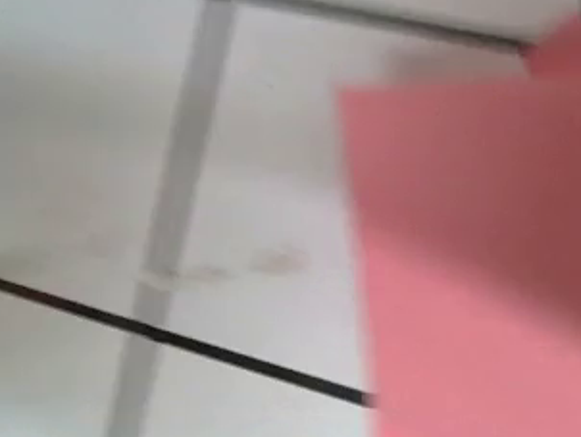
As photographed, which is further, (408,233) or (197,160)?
(197,160)

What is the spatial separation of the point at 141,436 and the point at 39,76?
0.366 ft

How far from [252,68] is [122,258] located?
67 mm

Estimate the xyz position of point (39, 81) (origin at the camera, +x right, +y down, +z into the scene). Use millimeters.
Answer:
(-74, -41, 240)

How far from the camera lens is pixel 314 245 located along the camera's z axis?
208 millimetres

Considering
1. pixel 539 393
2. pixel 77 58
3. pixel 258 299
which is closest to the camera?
pixel 539 393

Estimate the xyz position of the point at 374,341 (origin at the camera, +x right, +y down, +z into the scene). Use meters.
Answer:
(0.023, 0.033, 0.202)

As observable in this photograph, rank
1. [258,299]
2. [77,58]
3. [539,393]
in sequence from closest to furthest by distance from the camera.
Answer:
[539,393] < [258,299] < [77,58]

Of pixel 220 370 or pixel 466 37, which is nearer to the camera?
pixel 466 37

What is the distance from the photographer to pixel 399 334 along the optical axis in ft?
0.653

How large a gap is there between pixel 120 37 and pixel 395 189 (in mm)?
94

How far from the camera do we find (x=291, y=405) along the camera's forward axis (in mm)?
209

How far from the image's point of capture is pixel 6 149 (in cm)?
24.4

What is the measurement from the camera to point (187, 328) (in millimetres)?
221

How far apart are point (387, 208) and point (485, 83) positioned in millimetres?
41

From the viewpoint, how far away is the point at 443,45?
19.7 cm

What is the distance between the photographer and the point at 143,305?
0.226 m

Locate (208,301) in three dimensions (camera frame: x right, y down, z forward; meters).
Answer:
(-0.023, 0.024, 0.219)

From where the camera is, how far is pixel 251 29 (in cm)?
21.6

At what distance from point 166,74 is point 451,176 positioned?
0.088 m

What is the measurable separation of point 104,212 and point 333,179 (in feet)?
0.232

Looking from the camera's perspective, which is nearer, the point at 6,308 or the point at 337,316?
the point at 337,316

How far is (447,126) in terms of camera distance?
0.196 m
